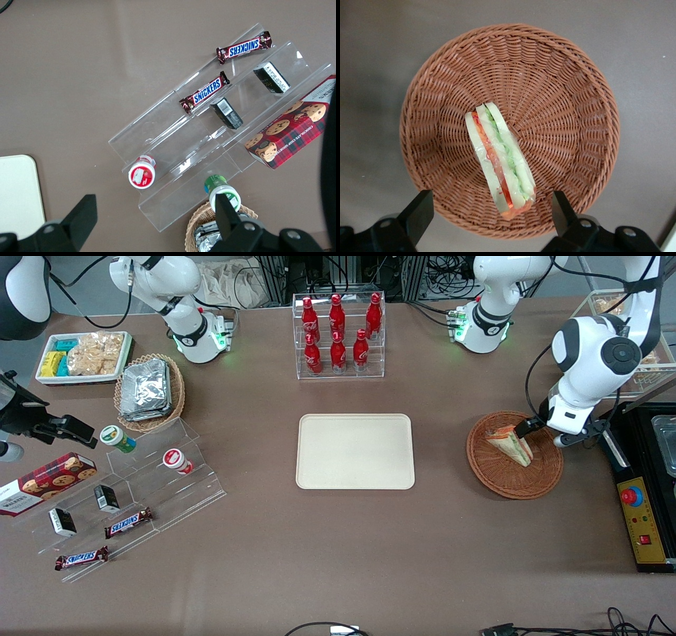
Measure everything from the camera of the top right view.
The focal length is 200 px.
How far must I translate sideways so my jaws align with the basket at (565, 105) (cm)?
right: 9.6 centimeters
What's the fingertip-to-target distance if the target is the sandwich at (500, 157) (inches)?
about 3.0 inches
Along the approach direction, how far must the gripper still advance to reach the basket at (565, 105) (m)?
about 0.146 meters
